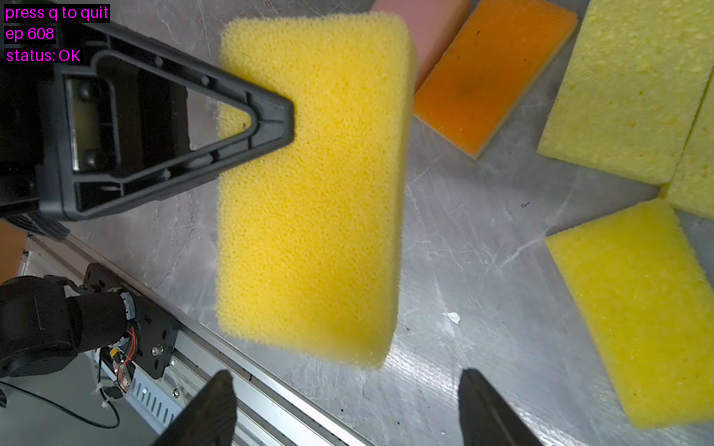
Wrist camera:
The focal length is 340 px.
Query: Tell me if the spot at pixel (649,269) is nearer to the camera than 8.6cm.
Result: no
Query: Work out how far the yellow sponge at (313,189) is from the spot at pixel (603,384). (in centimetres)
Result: about 24.2cm
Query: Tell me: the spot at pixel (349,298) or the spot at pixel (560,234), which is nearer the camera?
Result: the spot at pixel (349,298)
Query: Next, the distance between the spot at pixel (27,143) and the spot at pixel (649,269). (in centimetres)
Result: about 31.1cm
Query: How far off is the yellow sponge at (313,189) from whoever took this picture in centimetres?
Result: about 12.2cm
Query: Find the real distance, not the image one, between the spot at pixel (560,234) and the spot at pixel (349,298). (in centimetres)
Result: about 18.3cm
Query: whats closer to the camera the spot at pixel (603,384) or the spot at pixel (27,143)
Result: the spot at pixel (27,143)
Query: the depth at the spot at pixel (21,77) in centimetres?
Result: about 10.0cm
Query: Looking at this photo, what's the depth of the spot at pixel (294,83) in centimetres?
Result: about 11.7cm
